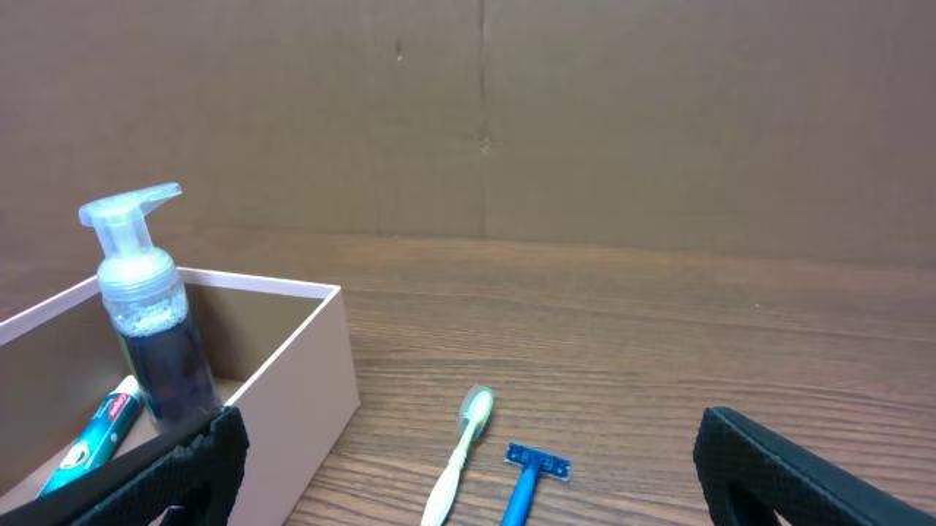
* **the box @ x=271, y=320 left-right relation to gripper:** Left
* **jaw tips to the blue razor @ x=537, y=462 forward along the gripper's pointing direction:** 5.8 inches
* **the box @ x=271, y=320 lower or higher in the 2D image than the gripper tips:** Higher
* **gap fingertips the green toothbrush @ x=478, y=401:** 9.9 inches
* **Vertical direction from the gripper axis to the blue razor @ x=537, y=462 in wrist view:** Down
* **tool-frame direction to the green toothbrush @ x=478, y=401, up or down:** Down
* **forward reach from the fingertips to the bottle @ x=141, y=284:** 7.5 inches
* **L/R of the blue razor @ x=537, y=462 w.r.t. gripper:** Right
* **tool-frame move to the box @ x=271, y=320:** 5.6 inches to the left; 4.5 inches down; 8.9 inches forward
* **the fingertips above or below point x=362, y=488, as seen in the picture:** Above
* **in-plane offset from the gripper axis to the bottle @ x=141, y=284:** 8.1 inches to the left; 2.6 inches down
